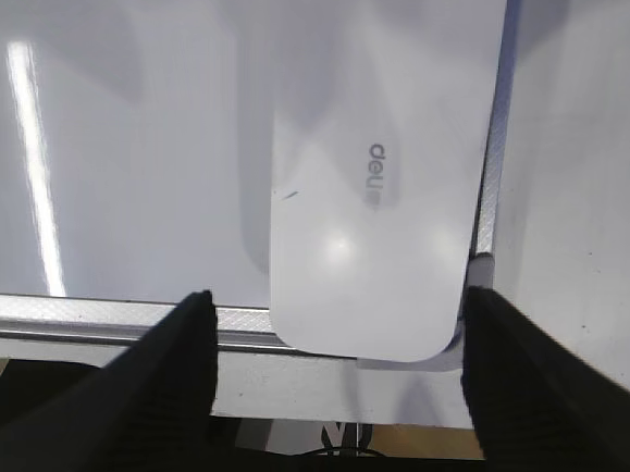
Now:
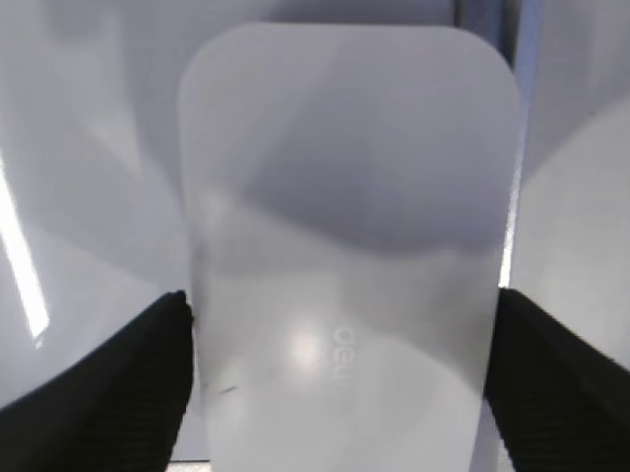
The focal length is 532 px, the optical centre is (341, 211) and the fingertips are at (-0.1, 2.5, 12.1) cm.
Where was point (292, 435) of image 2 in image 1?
[335, 226]
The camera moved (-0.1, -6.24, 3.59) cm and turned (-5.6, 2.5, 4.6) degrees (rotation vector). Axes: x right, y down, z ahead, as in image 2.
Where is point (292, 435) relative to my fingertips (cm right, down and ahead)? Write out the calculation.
Match in image 1: (335, 226)
Lens distortion: small
Without the rotation = (335, 226) rotated by (5.6, -2.5, -4.6) degrees = (311, 175)
Parallax in y = 175 - 435 = -260 px
Pixels from centre = 175 - 211 = -36 px
Depth = (focal length * move down - pixels from centre * move ahead) / parallax = (532 * (-6.24) - (-36) * 3.59) / (-260) = (-3319.68 - (-129.24)) / (-260) = -3190.44 / (-260) = 12.3 cm
Right of the camera = (x - centre x) * depth / focal length = (292 - 341) * 12.3 / 532 = -1.1 cm
Down from the camera = (y - centre y) * depth / focal length = (435 - 211) * 12.3 / 532 = 5.2 cm
From the fingertips = (right, down, depth) - fingertips = (-1.1, 5.2, 12.3) - (-0.1, 2.5, 12.1) = (-1.0, 2.7, 0.2) cm
Between the fingers? no
